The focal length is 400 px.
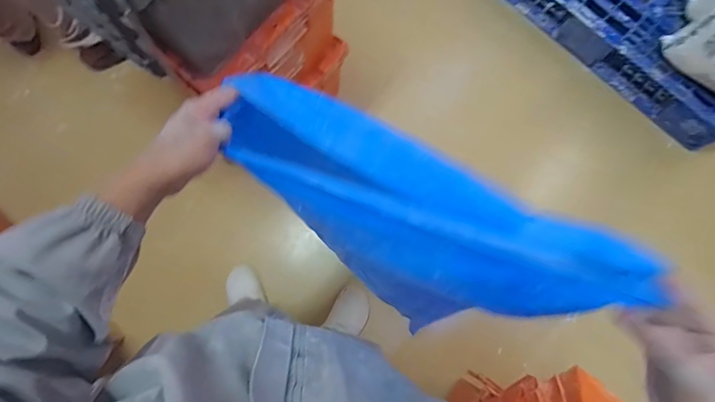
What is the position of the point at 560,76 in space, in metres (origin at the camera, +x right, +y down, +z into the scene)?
(0.903, -0.552, 1.754)

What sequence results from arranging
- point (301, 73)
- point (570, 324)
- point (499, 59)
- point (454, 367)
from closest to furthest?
point (301, 73) → point (570, 324) → point (454, 367) → point (499, 59)

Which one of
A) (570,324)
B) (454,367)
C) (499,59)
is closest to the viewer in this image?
(570,324)

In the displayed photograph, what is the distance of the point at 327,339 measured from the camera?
397 mm

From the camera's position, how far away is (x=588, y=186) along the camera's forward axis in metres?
2.024

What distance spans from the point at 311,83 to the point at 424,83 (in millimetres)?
847

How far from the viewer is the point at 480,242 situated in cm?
38.7

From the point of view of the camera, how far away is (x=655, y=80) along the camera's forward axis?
136.3cm

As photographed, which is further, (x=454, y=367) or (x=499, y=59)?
(x=499, y=59)

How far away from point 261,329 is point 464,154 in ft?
6.029

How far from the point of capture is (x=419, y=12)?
1.723 meters

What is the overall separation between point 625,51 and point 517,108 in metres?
0.530

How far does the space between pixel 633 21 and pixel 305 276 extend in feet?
4.814

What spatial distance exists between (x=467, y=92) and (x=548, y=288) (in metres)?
1.658

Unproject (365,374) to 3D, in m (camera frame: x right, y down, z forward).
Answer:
(0.008, 0.171, 0.390)

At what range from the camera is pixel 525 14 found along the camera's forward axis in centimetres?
159.2

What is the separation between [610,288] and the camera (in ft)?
1.180

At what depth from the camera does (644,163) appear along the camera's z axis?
1.859 meters

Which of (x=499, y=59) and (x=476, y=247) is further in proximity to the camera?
(x=499, y=59)

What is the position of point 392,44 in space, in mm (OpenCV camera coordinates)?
(161, -721, 1820)

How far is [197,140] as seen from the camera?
1.220ft

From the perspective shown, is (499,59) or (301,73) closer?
(301,73)

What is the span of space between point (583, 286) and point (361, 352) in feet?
0.776
